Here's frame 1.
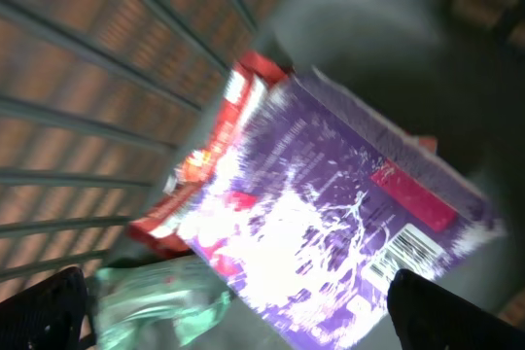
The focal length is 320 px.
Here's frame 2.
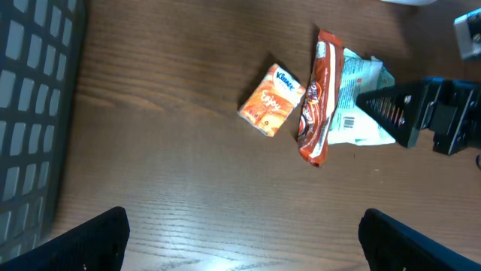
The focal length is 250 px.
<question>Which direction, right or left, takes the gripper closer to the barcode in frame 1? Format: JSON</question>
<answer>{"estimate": "right"}</answer>
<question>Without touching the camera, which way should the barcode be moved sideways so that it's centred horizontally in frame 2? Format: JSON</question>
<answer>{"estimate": "left"}</answer>
